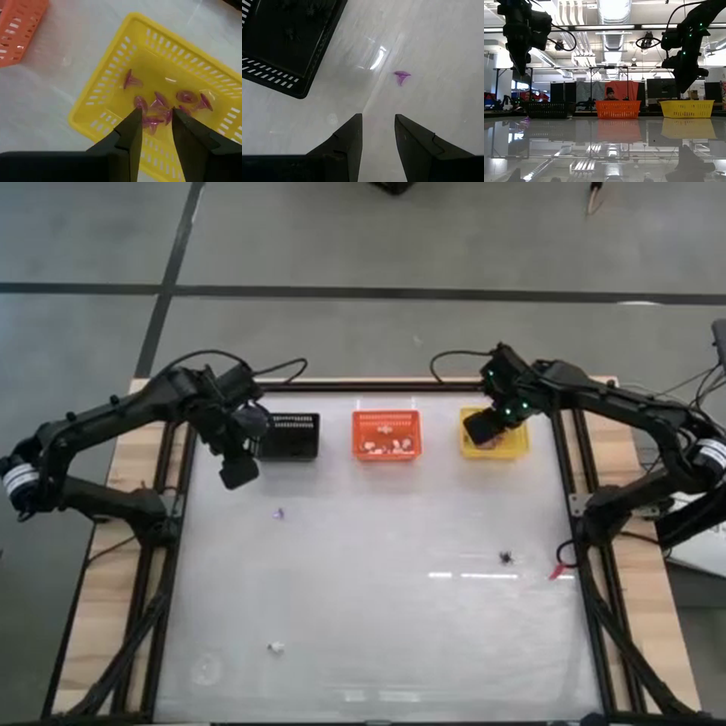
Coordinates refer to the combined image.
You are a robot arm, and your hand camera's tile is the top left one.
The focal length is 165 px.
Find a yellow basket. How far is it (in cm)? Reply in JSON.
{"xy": [101, 101], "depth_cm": 17.7}
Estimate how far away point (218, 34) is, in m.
0.190
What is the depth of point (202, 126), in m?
0.079
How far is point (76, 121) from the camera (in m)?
0.144
